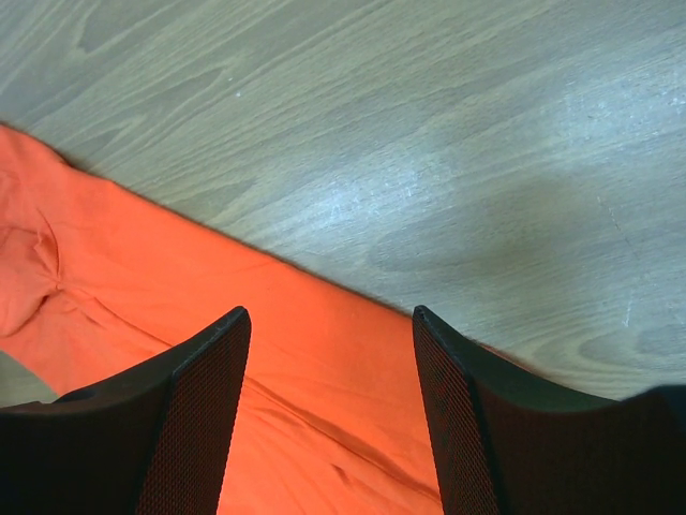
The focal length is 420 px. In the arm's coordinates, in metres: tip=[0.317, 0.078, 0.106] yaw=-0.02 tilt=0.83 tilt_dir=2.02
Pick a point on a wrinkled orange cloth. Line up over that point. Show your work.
Wrinkled orange cloth: at (110, 279)
Spot straight below the gripper: (410, 272)
Error right in the picture ≈ -0.245 m
Error up in the picture ≈ -0.022 m
Picture right, in the arm's axes = (cos(yaw), sin(yaw)) = (cos(-0.02), sin(-0.02)) = (1.000, -0.020)
Picture up, in the arm's axes = (-sin(yaw), cos(yaw)) = (0.020, 1.000)
Move = error right × picture right + error up × picture up = -0.245 × (1.000, -0.020) + (-0.022) × (0.020, 1.000) = (-0.245, -0.017) m
Goal = tip + move = (0.317, 0.078) + (-0.245, -0.017) = (0.072, 0.061) m
Length of the move = √((-0.245)² + (-0.017)²) = 0.246 m
Lined up to begin with (within 0.02 m)? 0.246 ≥ 0.02, so no
